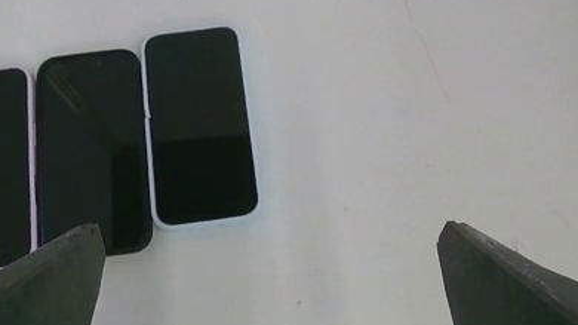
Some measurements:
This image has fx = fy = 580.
the phone at column 199, row 117 aperture needed: 7.1 centimeters
depth reading for the phone at column 199, row 117: 41.3 centimeters
